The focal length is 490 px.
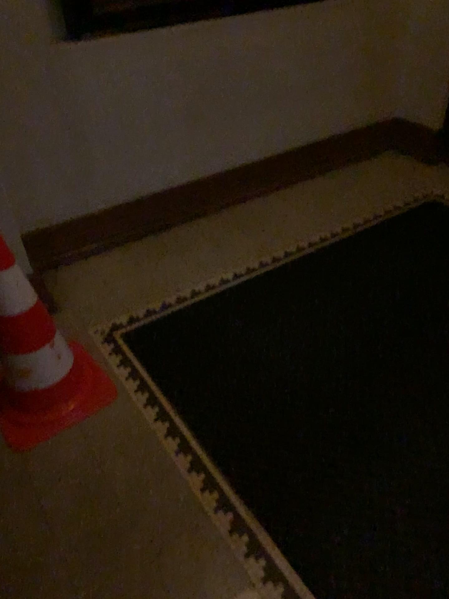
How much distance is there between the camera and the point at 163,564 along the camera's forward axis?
135cm

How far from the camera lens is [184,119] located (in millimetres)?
2523

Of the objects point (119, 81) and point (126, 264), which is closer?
point (119, 81)

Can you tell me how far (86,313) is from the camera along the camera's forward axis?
220cm

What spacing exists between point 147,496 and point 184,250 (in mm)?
1371

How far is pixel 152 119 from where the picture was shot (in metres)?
2.42

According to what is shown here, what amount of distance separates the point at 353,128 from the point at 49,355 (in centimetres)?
249

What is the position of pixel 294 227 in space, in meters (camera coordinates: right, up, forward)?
(0.39, 0.37, 2.74)

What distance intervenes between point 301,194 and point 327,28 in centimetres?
91

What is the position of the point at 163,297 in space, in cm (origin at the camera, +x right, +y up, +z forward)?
(-28, -2, 229)

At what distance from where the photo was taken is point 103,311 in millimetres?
2211

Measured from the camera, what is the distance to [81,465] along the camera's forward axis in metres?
1.61

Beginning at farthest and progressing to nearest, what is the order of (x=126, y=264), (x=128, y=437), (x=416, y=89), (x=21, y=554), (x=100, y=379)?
(x=416, y=89) > (x=126, y=264) > (x=100, y=379) > (x=128, y=437) > (x=21, y=554)

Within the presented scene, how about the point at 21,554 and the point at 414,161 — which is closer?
the point at 21,554

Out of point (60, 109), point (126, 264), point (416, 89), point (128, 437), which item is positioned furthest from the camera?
point (416, 89)

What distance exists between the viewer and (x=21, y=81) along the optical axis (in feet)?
6.63

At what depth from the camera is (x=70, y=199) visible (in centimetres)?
239

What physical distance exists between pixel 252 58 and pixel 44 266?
1501 mm

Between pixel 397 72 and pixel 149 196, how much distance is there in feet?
6.07

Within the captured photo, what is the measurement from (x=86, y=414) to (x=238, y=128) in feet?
5.77

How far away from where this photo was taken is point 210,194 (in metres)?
2.84

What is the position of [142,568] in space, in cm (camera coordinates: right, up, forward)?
(-22, -75, 134)

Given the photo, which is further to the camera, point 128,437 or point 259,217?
point 259,217
